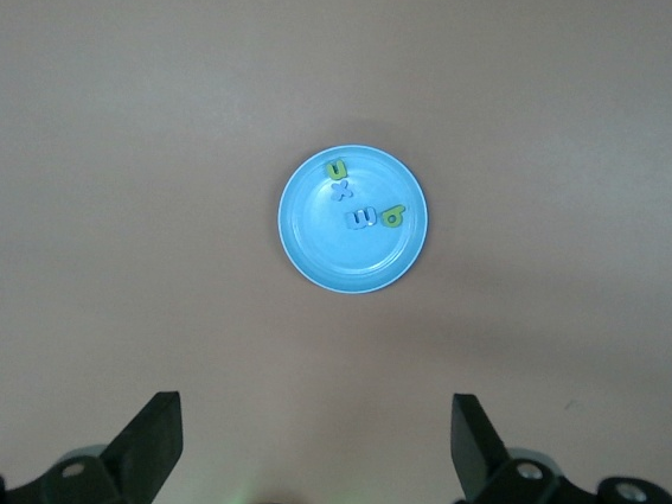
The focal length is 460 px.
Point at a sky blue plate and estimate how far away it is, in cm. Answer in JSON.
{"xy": [307, 242], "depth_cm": 63.9}
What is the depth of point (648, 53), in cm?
59.4
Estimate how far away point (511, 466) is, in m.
0.108
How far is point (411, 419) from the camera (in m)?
0.684
